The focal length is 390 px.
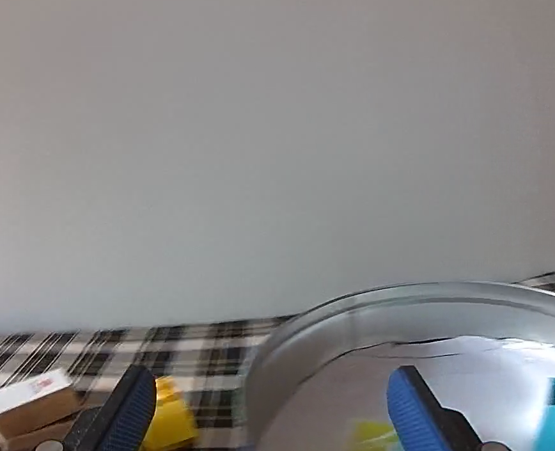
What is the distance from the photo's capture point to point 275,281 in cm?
42.9

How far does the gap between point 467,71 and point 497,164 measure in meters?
0.116

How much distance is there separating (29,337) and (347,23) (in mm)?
519

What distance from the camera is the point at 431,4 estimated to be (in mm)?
374

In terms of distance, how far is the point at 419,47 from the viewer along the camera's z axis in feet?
1.267

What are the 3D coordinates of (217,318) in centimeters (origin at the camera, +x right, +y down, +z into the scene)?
(-6.7, 10.4, 43.0)

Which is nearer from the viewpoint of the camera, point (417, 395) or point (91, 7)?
point (417, 395)

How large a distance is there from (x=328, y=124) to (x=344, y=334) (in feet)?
0.713

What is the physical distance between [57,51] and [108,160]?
15.2 cm

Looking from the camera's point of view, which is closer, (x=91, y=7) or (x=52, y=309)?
(x=91, y=7)

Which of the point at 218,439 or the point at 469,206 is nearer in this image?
the point at 218,439

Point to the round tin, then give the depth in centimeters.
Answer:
[470, 402], 23.4 centimeters

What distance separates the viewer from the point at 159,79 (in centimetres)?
38.6

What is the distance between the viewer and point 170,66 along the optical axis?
1.258 feet

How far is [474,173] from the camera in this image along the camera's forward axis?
417 millimetres

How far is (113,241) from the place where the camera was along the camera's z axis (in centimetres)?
41.5

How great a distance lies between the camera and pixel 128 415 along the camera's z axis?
84mm

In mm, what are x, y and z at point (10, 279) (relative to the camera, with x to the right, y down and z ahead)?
(-341, 61, 416)
